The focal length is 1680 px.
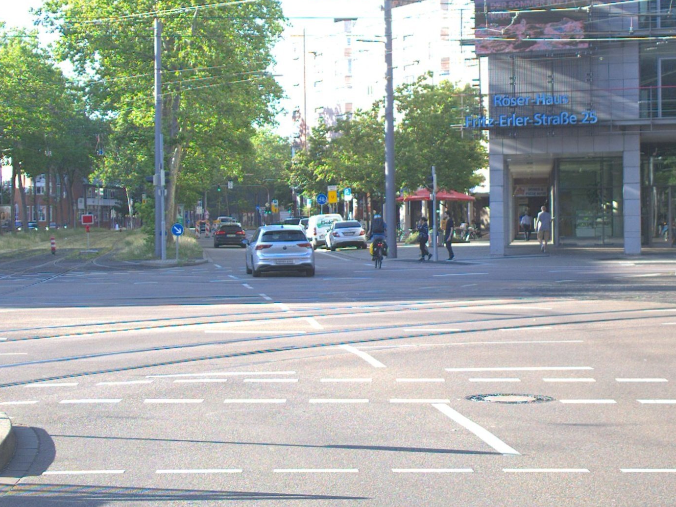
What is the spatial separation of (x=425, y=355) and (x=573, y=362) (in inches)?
71.3

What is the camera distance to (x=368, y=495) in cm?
944

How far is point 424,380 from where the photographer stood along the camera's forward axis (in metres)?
16.1

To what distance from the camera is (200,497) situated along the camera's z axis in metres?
9.29

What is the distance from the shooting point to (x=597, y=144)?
63.5 metres

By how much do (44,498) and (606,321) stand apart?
16660 millimetres

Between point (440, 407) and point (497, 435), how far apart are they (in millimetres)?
1802

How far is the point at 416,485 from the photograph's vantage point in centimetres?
978

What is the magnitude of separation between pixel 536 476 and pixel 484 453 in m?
1.11

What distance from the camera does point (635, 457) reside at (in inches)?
435

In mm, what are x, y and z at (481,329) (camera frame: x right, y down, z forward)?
(2010, 1056, 23480)

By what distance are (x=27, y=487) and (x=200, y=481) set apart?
39.7 inches

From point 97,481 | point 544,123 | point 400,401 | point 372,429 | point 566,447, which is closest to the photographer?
point 97,481

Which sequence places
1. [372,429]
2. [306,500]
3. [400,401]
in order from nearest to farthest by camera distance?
[306,500] < [372,429] < [400,401]

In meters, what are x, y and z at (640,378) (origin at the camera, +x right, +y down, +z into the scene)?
(2.94, 1.21, 16.35)

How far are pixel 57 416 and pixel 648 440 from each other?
15.2 ft

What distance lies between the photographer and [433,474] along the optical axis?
10.3m

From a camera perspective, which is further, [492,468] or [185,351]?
[185,351]

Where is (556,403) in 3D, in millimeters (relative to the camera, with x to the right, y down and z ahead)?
(1856, 1267, 14321)

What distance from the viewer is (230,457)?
35.9 ft

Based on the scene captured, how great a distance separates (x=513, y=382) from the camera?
52.5ft

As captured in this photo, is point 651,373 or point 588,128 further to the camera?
point 588,128

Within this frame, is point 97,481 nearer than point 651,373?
Yes
